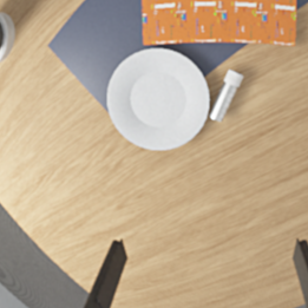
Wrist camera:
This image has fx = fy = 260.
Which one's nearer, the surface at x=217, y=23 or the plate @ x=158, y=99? surface at x=217, y=23
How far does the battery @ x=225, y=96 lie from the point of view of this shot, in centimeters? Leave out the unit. 32.6
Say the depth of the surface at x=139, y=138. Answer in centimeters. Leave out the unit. 38.6
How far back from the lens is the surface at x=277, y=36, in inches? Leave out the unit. 11.1
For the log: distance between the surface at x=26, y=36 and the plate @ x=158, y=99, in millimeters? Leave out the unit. 253
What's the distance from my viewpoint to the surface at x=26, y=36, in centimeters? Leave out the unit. 37.2
